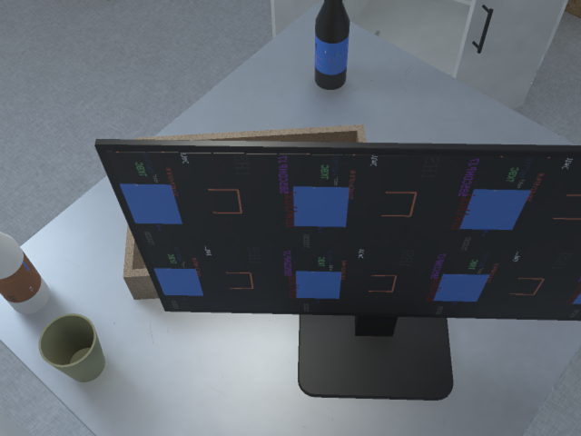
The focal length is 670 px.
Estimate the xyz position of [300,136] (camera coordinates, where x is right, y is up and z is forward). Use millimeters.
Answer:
(17, 135, 1113)

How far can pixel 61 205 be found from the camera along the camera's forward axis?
201.3 centimetres

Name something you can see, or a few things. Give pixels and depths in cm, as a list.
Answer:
- cup (72, 346): 97.0 cm
- monitor (358, 244): 74.1 cm

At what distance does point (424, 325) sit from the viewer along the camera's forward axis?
3.246ft

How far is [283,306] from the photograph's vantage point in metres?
0.883

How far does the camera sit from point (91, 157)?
2109 millimetres

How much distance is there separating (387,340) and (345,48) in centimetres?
52.3

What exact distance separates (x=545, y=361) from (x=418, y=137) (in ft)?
1.439

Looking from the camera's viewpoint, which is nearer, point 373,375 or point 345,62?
point 373,375

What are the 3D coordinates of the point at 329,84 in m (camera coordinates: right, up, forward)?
(0.072, 0.248, 1.247)

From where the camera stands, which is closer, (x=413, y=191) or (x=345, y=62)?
(x=413, y=191)

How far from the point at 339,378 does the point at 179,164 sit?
45.8cm

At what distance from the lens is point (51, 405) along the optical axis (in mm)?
1686

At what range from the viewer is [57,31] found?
7.951 feet

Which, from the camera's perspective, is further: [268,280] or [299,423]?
[299,423]

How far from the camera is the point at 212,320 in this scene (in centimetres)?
101.2

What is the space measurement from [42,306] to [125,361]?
0.164 m

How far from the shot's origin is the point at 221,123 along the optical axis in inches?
48.02
